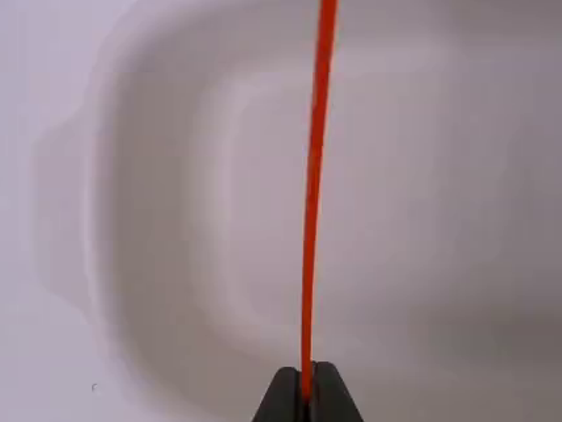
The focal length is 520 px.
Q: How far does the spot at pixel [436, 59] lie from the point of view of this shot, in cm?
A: 16 cm
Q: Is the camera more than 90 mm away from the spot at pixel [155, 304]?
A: yep
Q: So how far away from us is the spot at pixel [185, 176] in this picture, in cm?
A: 19 cm
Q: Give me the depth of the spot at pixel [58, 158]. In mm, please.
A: 228 mm
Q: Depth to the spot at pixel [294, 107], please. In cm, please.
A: 18 cm
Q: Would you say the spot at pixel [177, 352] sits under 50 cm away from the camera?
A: yep
